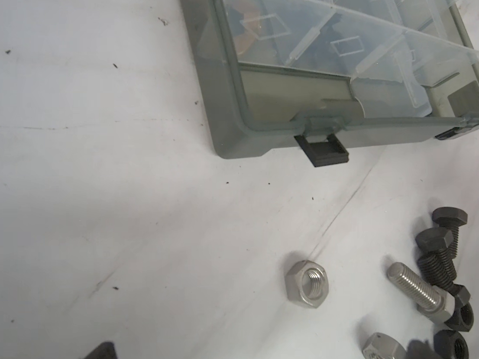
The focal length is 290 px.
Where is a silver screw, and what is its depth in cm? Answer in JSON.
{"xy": [418, 289], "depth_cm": 21.4}
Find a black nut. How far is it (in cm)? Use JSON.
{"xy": [450, 344], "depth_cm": 22.0}
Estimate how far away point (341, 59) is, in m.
0.23
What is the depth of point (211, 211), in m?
0.17
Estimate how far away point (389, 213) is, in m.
0.24
